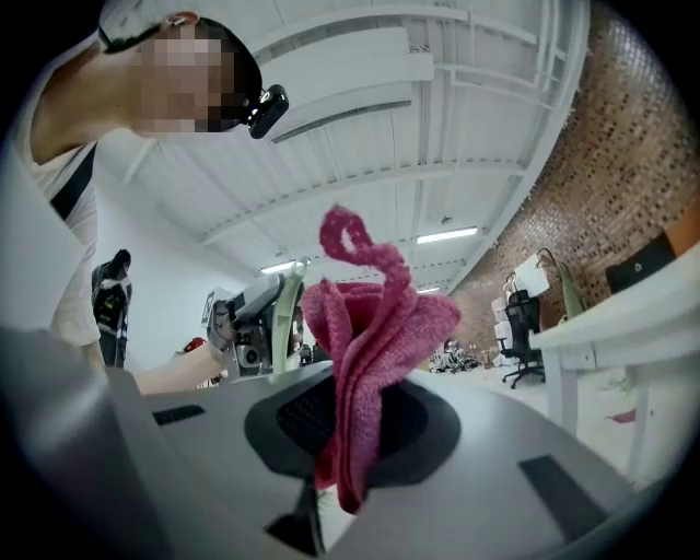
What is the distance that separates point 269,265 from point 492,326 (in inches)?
225.92

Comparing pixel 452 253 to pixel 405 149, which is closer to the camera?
pixel 405 149

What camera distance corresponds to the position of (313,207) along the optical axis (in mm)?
2496

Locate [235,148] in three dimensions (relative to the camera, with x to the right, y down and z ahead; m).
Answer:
(-1.437, -1.612, 1.415)

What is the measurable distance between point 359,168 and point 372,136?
0.47 meters

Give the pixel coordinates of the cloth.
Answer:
[366, 327]

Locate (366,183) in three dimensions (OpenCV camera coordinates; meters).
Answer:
(0.167, -1.288, 1.982)

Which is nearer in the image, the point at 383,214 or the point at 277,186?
the point at 277,186

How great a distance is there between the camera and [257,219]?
2341 mm

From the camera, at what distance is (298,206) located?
7.358ft

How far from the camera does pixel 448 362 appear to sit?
3728mm

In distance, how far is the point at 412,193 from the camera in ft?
7.70

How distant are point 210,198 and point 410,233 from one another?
3.71m

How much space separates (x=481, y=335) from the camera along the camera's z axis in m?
3.71

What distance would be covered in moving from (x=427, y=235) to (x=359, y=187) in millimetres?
1458

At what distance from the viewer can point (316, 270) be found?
4.41 meters

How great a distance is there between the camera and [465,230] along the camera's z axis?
8.446 feet
